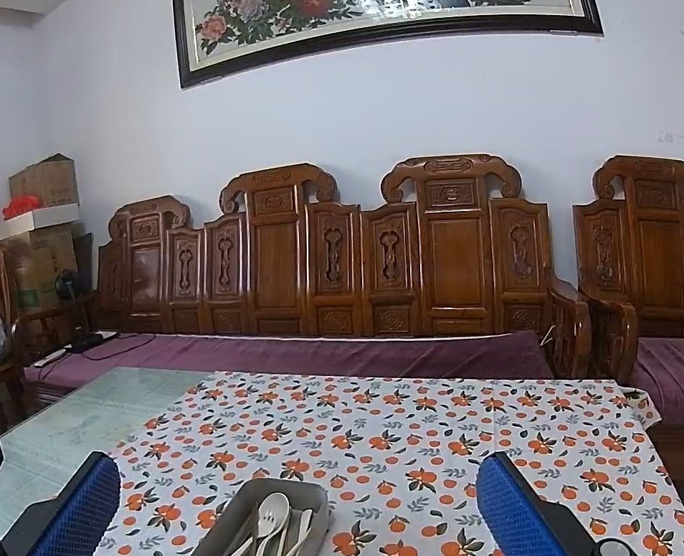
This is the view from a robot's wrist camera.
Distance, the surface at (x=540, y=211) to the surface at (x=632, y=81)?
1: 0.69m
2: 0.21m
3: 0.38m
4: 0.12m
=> 1
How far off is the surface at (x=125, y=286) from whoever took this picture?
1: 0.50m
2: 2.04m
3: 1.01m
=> 2
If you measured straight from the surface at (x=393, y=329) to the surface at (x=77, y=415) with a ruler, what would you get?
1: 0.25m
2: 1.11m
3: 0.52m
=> 2
